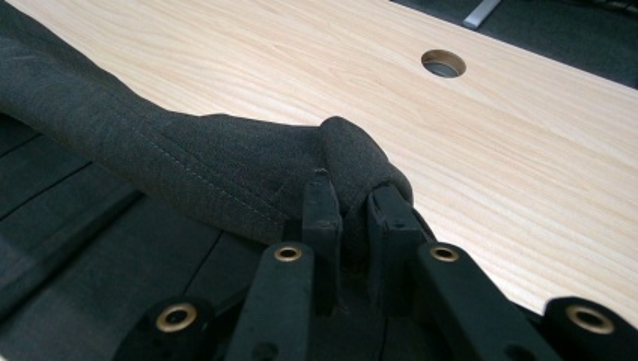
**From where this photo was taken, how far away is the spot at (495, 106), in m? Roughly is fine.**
0.34 m

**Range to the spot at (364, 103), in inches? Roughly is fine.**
13 in

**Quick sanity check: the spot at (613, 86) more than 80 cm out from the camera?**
No

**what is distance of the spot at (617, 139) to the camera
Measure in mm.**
320 mm

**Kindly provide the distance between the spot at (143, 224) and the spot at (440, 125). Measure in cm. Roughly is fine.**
27 cm

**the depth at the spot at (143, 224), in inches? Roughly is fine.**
9 in

